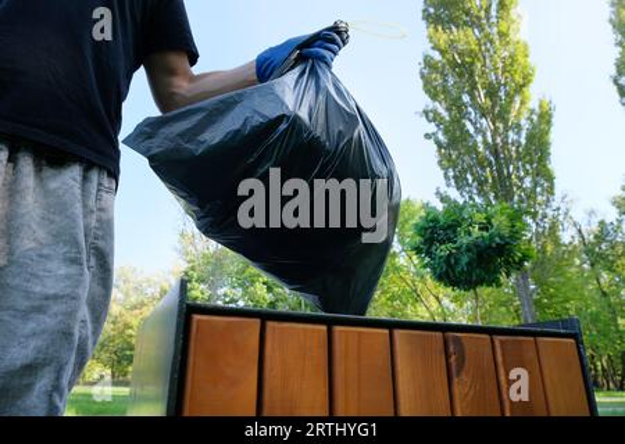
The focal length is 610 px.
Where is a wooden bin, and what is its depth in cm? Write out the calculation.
Pixel: (350, 365)
Opposite edges: (138, 361), (588, 373)
Span in pixels = √((588 − 138)² + (373 − 361)²) = 450 px
Physical span ≈ 68.5 cm
Depth = focal length × physical span ÷ span in pixels = 610 × 68.5 ÷ 450 = 92.9 cm
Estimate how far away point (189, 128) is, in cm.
107.8
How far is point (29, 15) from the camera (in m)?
0.897
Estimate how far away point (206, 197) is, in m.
1.155
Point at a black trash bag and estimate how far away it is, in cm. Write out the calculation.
Pixel: (278, 156)
Opposite edges: (184, 108), (386, 255)
Span in pixels = √((386 − 184)² + (255 − 108)²) = 250 px
Physical span ≈ 46.5 cm
Depth = focal length × physical span ÷ span in pixels = 610 × 46.5 ÷ 250 = 113.5 cm
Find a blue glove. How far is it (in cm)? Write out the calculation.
Pixel: (285, 49)
Opposite edges: (256, 65), (342, 40)
Span in pixels = √((342 − 256)² + (65 − 40)²) = 90 px
Physical span ≈ 18.1 cm
Depth = focal length × physical span ÷ span in pixels = 610 × 18.1 ÷ 90 = 122.7 cm
